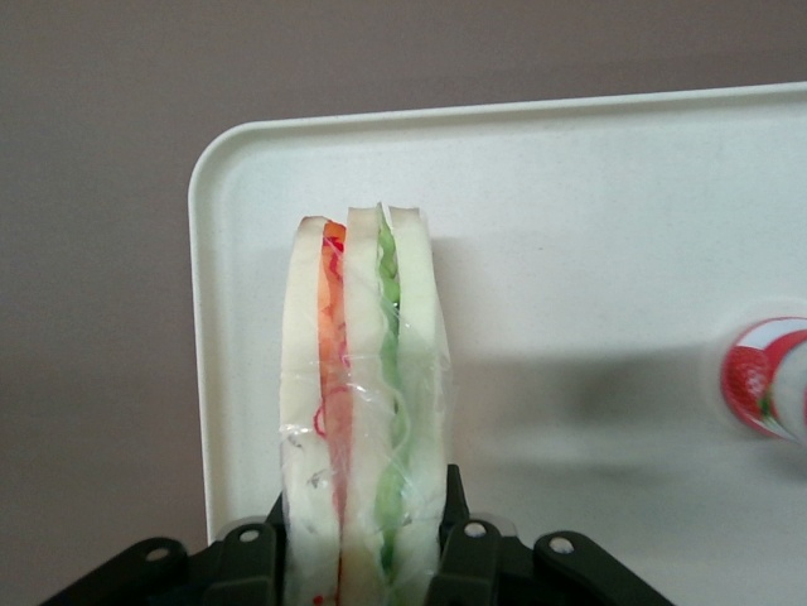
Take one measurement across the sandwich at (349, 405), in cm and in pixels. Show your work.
True size ~ 4.3 cm
Edges: (280, 405), (445, 405)
Apparent size = 445 - 280 = 165 px
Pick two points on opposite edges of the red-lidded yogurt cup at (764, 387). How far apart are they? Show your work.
True size ~ 4.5 cm
Edges: (764, 321), (764, 433)
Apparent size = 433 - 321 = 112 px
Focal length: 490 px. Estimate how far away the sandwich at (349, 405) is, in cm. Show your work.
Depth = focal length * true size / apparent size = 490 * 4.3 / 165 = 12.8 cm
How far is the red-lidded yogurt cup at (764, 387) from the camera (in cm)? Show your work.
Depth = focal length * true size / apparent size = 490 * 4.5 / 112 = 19.7 cm
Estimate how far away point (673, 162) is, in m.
0.21
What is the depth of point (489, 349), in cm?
21.8
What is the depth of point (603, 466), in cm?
21.5
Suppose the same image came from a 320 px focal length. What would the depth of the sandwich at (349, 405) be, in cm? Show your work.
Depth = focal length * true size / apparent size = 320 * 4.3 / 165 = 8.3 cm
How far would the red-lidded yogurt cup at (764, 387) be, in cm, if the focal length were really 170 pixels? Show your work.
Depth = focal length * true size / apparent size = 170 * 4.5 / 112 = 6.8 cm
